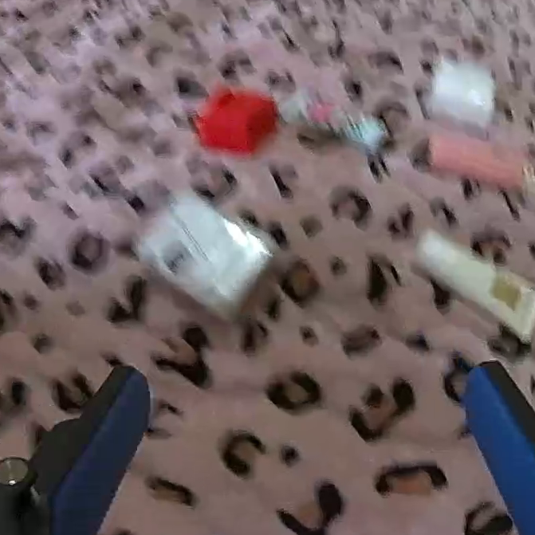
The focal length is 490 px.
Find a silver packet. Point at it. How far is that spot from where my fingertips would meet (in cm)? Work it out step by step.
Where the fingertips would meet: at (307, 366), depth ≈ 13.1 cm
Silver packet: at (206, 249), depth ≈ 31.8 cm
Forward = object depth − fingertip depth = 31.8 − 13.1 = 18.7 cm
Right of the fingertips ≈ -6.6 cm
Down from the fingertips ≈ -2.7 cm
Total distance = √(forward² + right² + down²) = √(18.7² + (-6.6)² + (-2.7)²) = 20.0 cm
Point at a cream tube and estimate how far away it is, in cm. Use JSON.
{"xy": [477, 281], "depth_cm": 34.4}
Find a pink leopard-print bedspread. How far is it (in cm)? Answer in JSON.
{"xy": [322, 501], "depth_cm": 26.1}
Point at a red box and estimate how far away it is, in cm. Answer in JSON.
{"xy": [234, 119], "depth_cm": 38.9}
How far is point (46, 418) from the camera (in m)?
0.279
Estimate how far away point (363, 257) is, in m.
0.360
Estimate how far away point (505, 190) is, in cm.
40.3
